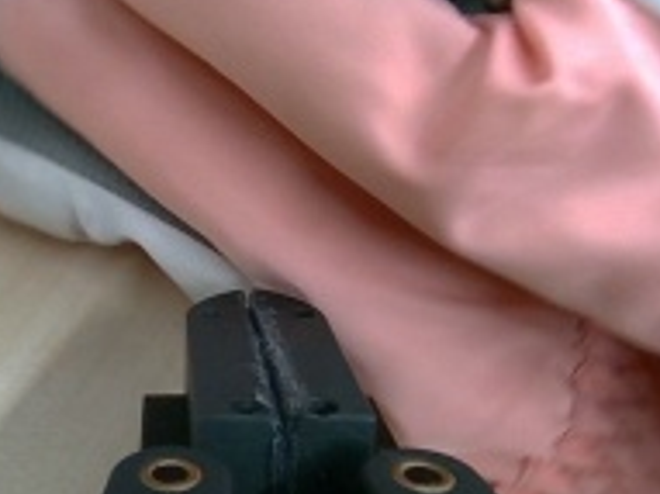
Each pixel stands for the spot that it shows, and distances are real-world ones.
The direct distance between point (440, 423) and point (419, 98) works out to 4.3 centimeters.
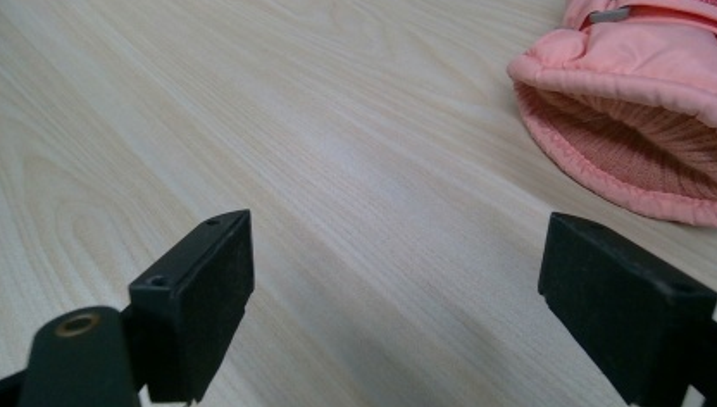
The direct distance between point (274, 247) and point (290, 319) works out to 2.9 centimeters.
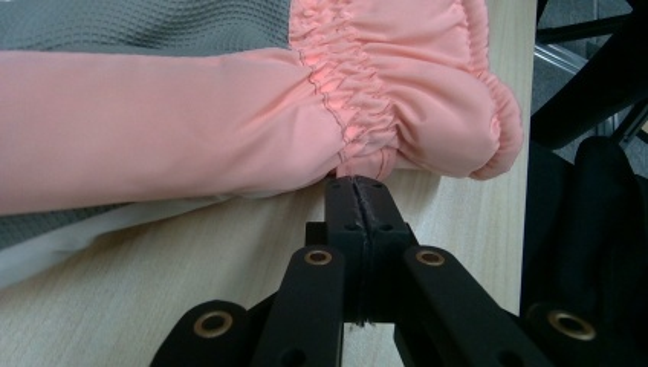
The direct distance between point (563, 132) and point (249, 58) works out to 41.3 centimeters.
